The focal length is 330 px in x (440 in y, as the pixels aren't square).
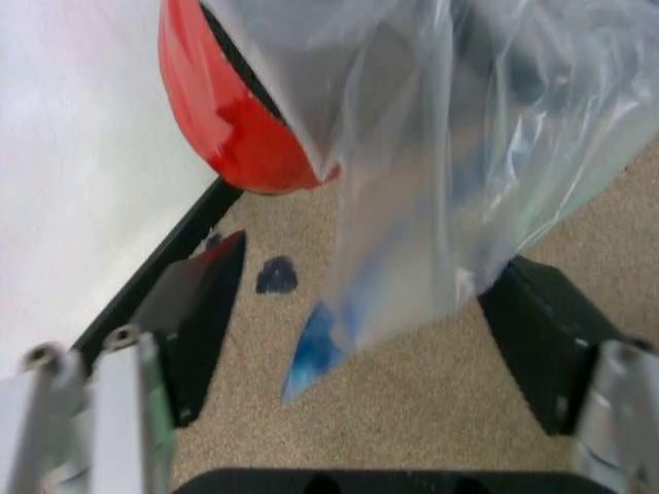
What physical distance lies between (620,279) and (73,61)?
0.643 meters

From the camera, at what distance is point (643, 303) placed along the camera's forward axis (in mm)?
390

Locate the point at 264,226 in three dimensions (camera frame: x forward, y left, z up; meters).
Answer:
(0.534, 0.101, 0.027)

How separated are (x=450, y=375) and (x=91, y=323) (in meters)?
0.491

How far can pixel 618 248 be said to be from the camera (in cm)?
41.8

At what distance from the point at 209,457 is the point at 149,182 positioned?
0.921ft

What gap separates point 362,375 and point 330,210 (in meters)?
0.196

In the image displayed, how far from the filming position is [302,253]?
0.505 meters

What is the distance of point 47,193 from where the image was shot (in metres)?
0.366

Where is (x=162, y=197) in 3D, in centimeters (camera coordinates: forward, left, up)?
(46.6, 23.2, 5.6)

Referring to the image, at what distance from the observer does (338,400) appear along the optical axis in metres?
0.417

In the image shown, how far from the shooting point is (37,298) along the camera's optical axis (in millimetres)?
404

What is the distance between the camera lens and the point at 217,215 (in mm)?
545

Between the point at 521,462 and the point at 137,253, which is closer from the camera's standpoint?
the point at 521,462

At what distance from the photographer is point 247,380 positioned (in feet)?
1.472

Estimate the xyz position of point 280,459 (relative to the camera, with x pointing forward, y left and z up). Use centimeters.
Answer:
(40.3, 5.6, -19.1)

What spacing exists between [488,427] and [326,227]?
0.289 meters

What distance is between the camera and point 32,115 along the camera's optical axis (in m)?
0.328

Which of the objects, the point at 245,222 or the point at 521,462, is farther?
the point at 245,222

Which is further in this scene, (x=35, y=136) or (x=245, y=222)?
(x=245, y=222)

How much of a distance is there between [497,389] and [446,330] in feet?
0.245
